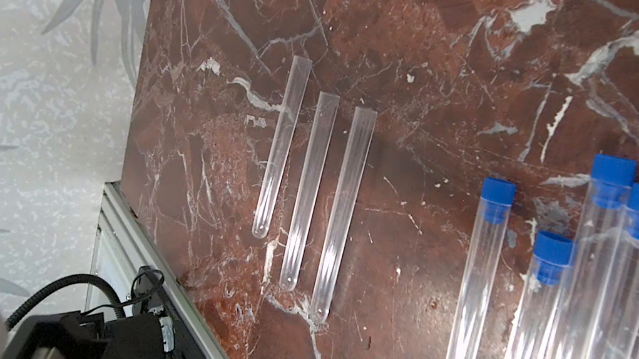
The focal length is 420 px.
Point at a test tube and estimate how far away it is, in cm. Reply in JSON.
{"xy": [298, 73], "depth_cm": 34.2}
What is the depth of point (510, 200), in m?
0.210
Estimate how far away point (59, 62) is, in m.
0.605
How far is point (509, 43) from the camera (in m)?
0.223
